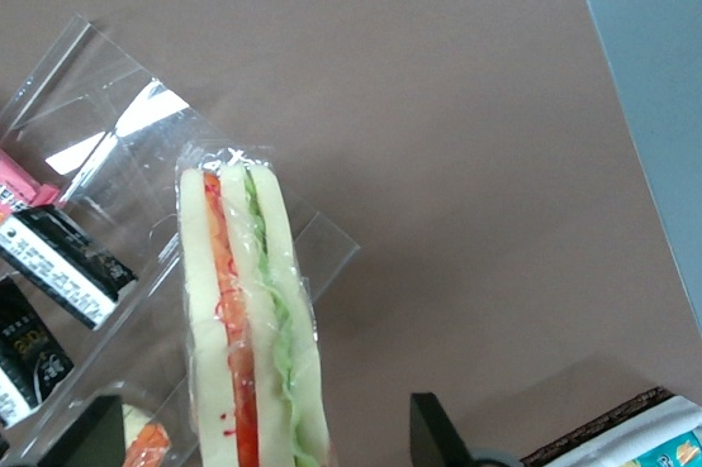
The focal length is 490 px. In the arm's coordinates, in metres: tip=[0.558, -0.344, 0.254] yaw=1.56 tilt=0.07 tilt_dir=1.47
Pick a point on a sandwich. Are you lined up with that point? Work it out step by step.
Sandwich: pixel (255, 381)
Where the gripper would land: (271, 356)
Error right in the image ≈ -0.006 m
Error up in the image ≈ -0.007 m
Image right, in the arm's axes = (cos(yaw), sin(yaw)) = (cos(1.56), sin(1.56)) = (0.011, 1.000)
Image up, in the arm's axes = (-sin(yaw), cos(yaw)) = (-1.000, 0.011)
Move = error right × image right + error up × image up = -0.006 × (0.011, 1.000) + (-0.007) × (-1.000, 0.011) = (0.007, -0.006) m
Goal = tip + move = (0.558, -0.344) + (0.007, -0.006) = (0.565, -0.350) m
Distance to move = √(0.007² + (-0.006)²) = 0.009 m
Lined up (within 0.02 m)? 0.009 < 0.02, so yes
